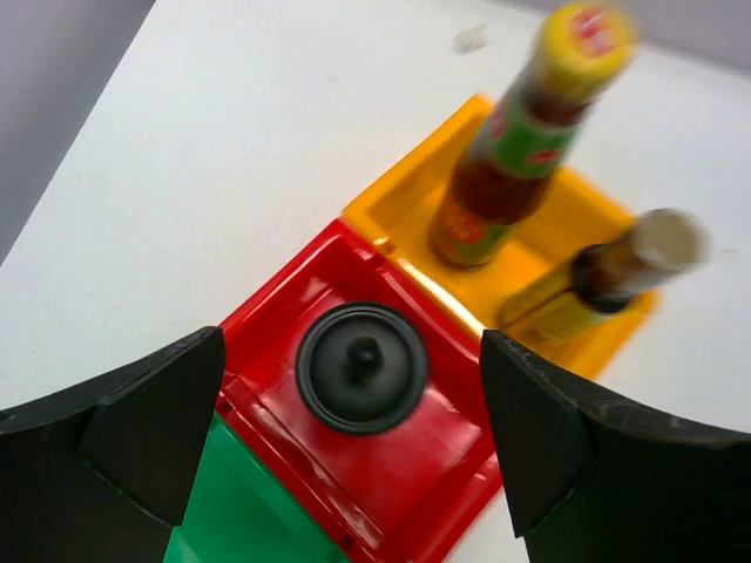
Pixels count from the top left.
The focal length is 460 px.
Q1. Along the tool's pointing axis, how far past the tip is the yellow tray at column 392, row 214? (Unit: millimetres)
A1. 151 mm.

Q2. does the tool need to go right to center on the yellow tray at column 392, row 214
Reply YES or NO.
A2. YES.

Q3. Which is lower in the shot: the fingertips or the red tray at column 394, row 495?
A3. The red tray at column 394, row 495.

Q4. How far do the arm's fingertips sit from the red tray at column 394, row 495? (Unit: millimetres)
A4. 187 mm.

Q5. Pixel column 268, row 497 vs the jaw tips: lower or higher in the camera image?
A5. Lower.

